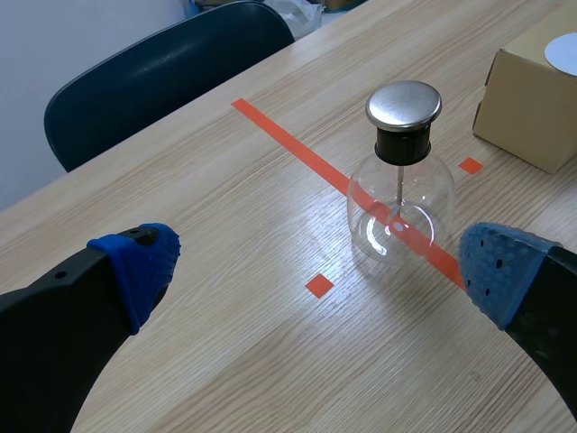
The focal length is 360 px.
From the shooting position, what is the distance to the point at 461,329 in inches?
11.50

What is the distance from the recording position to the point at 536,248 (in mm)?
75

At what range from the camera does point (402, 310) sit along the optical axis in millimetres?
310

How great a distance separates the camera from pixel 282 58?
1.935 feet

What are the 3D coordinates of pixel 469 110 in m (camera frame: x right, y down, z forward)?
(0.221, -0.142, 0.438)

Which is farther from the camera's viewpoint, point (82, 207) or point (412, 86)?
point (82, 207)

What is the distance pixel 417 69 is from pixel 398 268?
0.321 metres

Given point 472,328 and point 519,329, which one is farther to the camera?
point 472,328

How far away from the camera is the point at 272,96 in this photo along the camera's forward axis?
0.531 m

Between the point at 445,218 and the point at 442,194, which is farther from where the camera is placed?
the point at 445,218

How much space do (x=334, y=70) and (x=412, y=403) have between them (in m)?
0.462

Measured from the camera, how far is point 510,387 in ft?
0.857

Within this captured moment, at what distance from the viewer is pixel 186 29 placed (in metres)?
0.571

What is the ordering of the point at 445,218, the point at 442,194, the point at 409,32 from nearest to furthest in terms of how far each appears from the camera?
1. the point at 442,194
2. the point at 445,218
3. the point at 409,32

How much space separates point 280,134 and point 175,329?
278 millimetres

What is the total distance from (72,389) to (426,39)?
2.045 feet

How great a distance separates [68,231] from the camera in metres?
0.453

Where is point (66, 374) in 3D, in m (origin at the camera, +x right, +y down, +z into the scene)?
(-0.046, 0.031, 0.072)

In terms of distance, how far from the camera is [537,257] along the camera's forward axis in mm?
74

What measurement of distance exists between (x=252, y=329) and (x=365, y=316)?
0.103 m

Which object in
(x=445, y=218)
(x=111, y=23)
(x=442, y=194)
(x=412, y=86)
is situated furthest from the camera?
(x=111, y=23)

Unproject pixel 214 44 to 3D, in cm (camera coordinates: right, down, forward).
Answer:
(-12.8, -29.6, 57.9)

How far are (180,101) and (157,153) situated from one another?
123mm
